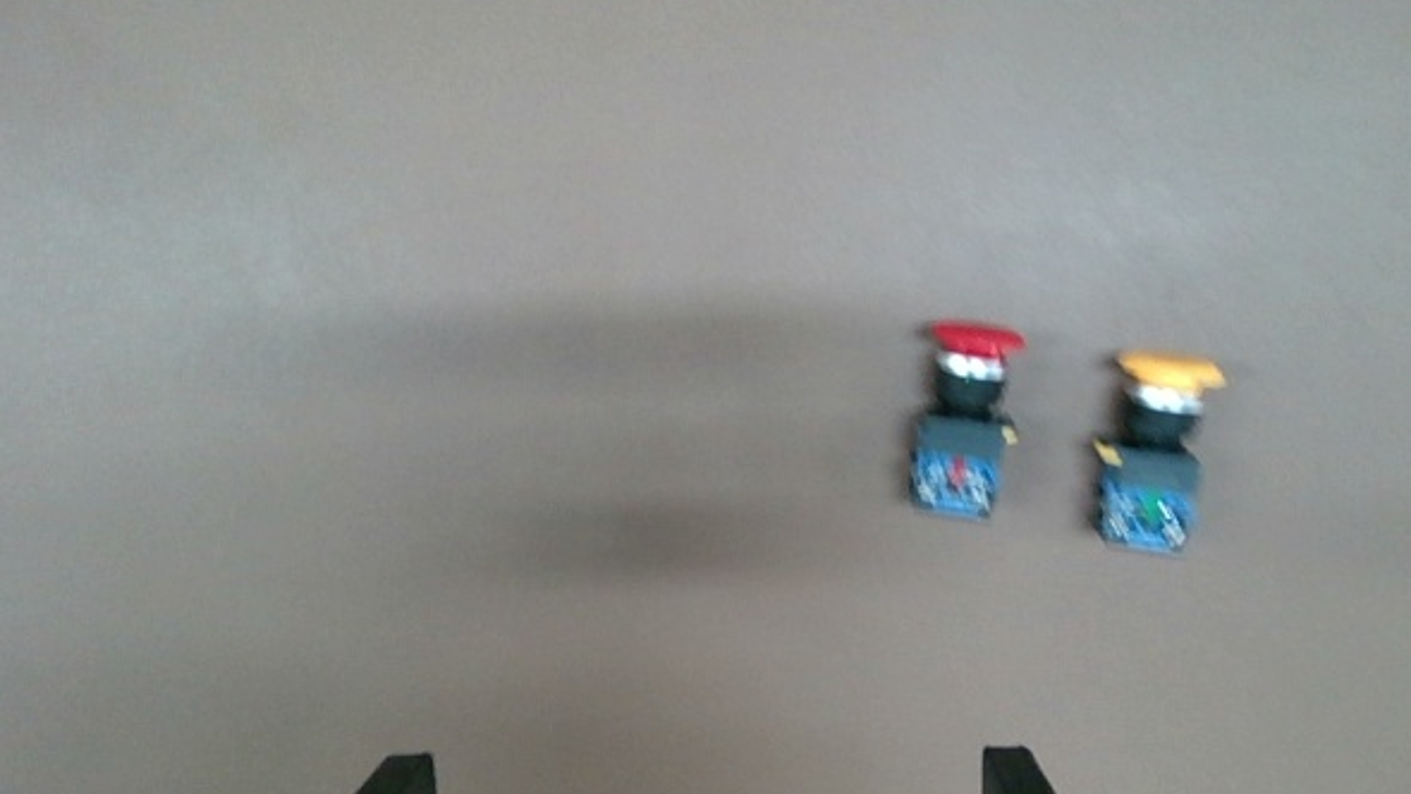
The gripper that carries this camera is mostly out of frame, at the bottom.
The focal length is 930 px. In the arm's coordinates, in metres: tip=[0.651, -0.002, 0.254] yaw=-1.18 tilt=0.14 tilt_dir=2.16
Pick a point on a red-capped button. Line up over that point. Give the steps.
Red-capped button: pixel (967, 417)
Spot straight below the gripper: (818, 482)
Error right in the picture ~ 0.062 m
Error up in the picture ~ 0.032 m
Picture right, in the arm's axes = (cos(yaw), sin(yaw)) = (cos(-1.18), sin(-1.18)) = (0.381, -0.925)
Picture up, in the arm's axes = (-sin(yaw), cos(yaw)) = (0.925, 0.381)
Move = error right * picture right + error up * picture up = 0.062 * (0.381, -0.925) + 0.032 * (0.925, 0.381) = (0.053, -0.045) m
New position = tip + move = (0.651, -0.002) + (0.053, -0.045) = (0.704, -0.047) m
Length of the move = sqrt(0.053**2 + (-0.045)**2) = 0.070 m
Lined up before moving (within 0.02 m)? 0.070 >= 0.02, so no
